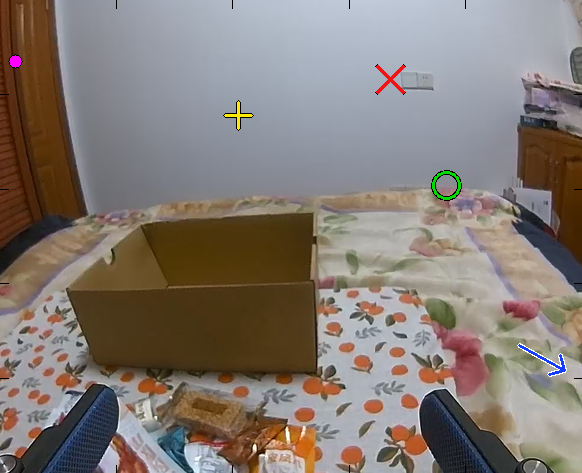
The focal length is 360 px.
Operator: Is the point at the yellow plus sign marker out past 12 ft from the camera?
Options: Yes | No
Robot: No
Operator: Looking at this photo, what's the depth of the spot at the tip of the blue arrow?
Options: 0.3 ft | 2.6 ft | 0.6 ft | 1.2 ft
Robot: 1.2 ft
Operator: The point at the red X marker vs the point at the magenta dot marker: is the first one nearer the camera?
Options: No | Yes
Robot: No
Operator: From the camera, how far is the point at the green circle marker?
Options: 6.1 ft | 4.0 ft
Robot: 6.1 ft
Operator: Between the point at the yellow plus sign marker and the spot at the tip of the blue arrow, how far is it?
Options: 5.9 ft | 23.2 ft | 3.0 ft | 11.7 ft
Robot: 5.9 ft
